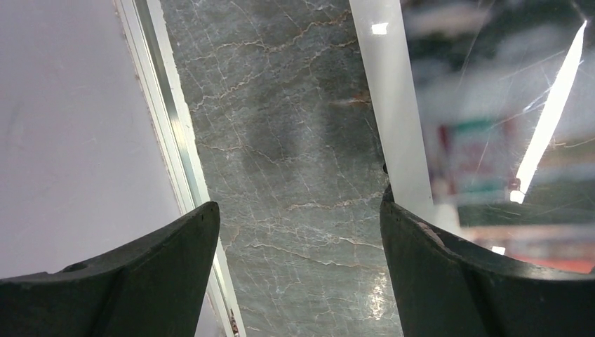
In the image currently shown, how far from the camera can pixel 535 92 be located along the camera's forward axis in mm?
104

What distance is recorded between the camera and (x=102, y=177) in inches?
8.49

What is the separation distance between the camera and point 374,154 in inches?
5.46

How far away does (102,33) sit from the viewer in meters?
0.200

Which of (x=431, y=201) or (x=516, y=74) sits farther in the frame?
(x=431, y=201)

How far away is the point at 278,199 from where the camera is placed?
0.573ft

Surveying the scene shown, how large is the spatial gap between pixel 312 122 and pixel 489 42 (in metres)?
0.074

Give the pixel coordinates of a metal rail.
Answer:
(172, 140)

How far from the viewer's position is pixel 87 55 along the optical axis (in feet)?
0.634

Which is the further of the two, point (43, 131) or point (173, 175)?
point (173, 175)

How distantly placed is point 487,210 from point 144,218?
249 millimetres

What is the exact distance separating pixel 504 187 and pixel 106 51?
24.7 cm

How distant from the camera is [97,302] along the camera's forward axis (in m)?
0.060

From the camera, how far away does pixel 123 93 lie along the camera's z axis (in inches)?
8.71

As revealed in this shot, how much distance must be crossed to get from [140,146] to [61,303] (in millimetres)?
214

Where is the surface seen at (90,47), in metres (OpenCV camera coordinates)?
(-0.137, -0.079, 0.194)

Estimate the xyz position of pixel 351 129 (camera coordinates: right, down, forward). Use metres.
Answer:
(0.022, -0.018, 0.137)
